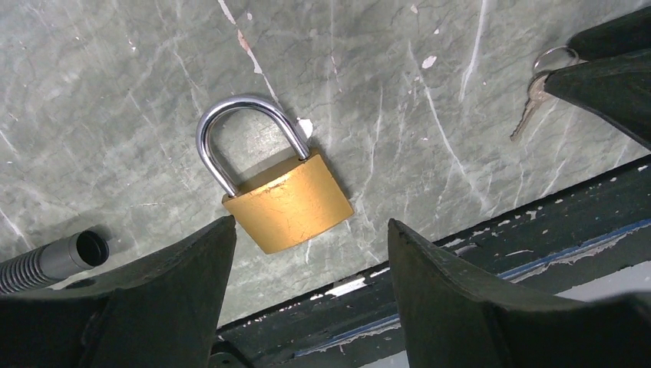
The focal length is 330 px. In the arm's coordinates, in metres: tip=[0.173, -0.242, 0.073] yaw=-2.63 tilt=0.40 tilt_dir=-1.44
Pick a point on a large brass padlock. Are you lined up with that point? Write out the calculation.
Large brass padlock: at (288, 201)
Going straight down, the gripper lands at: (301, 175)
Gap right in the picture ≈ -0.008 m
Gap up in the picture ≈ -0.017 m
Picture right, in the arm's axes = (cos(yaw), sin(yaw)) = (cos(-2.63), sin(-2.63)) = (-0.872, -0.490)
Picture up, in the arm's axes = (-sin(yaw), cos(yaw)) = (0.490, -0.872)
Move = gap right × picture right + gap up × picture up = -0.008 × (-0.872, -0.490) + (-0.017) × (0.490, -0.872) = (-0.001, 0.019) m
Goal = tip + move = (0.173, -0.242) + (-0.001, 0.019) = (0.172, -0.223) m
Distance to move = √((-0.001)² + 0.019²) = 0.019 m
Lined up (within 0.02 m)? 0.019 < 0.02, so yes
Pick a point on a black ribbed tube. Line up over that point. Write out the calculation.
Black ribbed tube: at (50, 260)
Going straight down, the gripper lands at: (301, 175)
Gap right in the picture ≈ -0.152 m
Gap up in the picture ≈ -0.048 m
Picture right, in the arm's axes = (cos(yaw), sin(yaw)) = (cos(-2.63), sin(-2.63)) = (-0.872, -0.490)
Picture up, in the arm's axes = (-sin(yaw), cos(yaw)) = (0.490, -0.872)
Move = gap right × picture right + gap up × picture up = -0.152 × (-0.872, -0.490) + (-0.048) × (0.490, -0.872) = (0.109, 0.116) m
Goal = tip + move = (0.173, -0.242) + (0.109, 0.116) = (0.282, -0.126) m
Distance to move = √(0.109² + 0.116²) = 0.159 m
Lined up before the move (within 0.02 m)? 0.159 ≥ 0.02, so no
